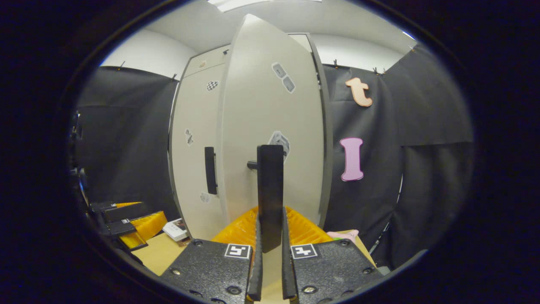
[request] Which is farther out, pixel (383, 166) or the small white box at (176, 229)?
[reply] Pixel (383, 166).
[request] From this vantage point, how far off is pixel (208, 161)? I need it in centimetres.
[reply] Approx. 34.2 cm.
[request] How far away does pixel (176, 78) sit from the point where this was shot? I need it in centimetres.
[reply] Approx. 81.3 cm.
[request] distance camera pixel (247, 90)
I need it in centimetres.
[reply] Approx. 15.9 cm.
